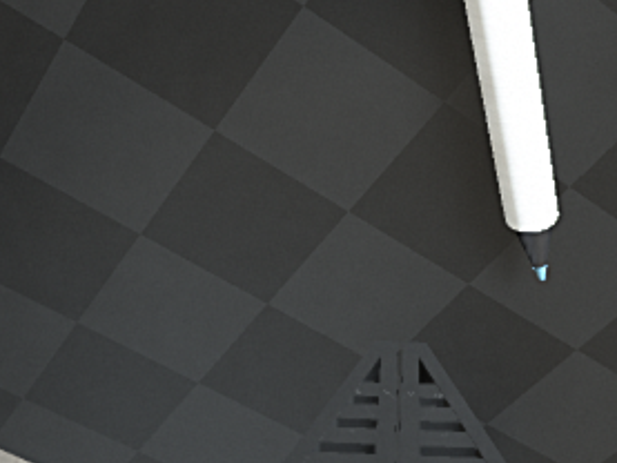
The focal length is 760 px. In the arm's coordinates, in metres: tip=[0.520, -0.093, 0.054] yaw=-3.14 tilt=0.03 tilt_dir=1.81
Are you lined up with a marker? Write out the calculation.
Marker: pixel (502, 41)
Spot straight below the gripper: (405, 77)
Error right in the picture ~ 0.023 m
Error up in the picture ~ 0.018 m
Picture right, in the arm's axes = (cos(yaw), sin(yaw)) = (cos(-3.14), sin(-3.14)) = (-1.000, -0.002)
Picture up, in the arm's axes = (-sin(yaw), cos(yaw)) = (0.002, -1.000)
Move = error right * picture right + error up * picture up = 0.023 * (-1.000, -0.002) + 0.018 * (0.002, -1.000) = (-0.023, -0.018) m
Target = tip + move = (0.520, -0.093) + (-0.023, -0.018) = (0.497, -0.111) m
Length of the move = sqrt((-0.023)**2 + (-0.018)**2) = 0.029 m
Lined up (within 0.02 m)? 0.029 >= 0.02, so no
